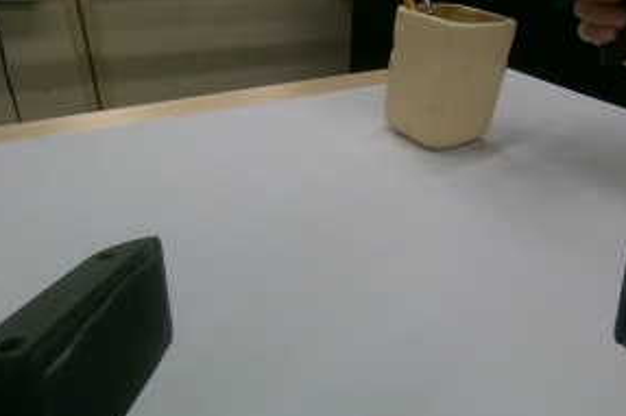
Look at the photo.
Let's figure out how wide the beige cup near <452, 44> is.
95 millimeters

